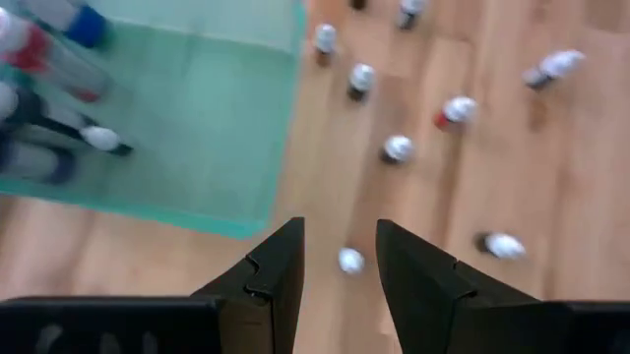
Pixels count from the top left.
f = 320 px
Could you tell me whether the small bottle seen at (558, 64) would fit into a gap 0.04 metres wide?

Yep.

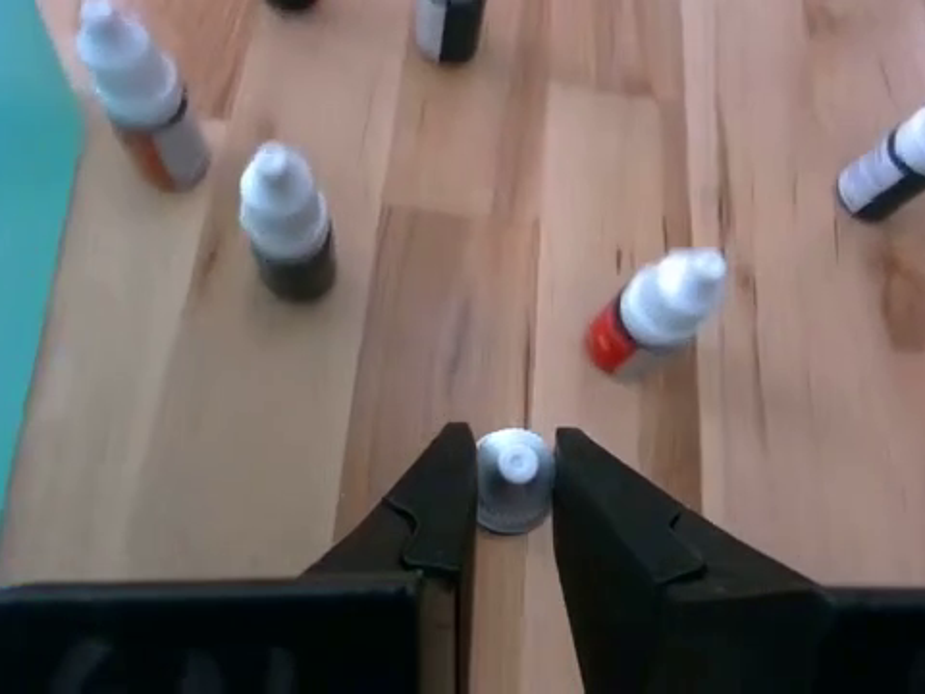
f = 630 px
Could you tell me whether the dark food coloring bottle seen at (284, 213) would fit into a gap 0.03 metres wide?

Yep.

